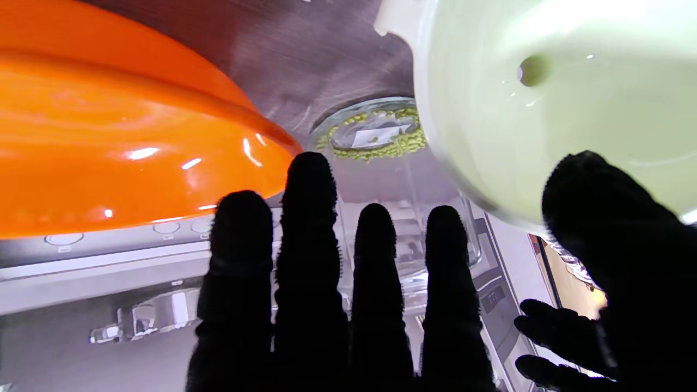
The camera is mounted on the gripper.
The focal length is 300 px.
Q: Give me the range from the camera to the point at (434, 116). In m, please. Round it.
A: About 0.10 metres.
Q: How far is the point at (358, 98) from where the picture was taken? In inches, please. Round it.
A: Depth: 8 inches.
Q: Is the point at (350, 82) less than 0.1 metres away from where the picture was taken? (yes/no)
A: No
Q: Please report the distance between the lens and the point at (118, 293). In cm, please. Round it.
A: 35 centimetres or so.
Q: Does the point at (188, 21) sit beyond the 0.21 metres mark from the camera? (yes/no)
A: No
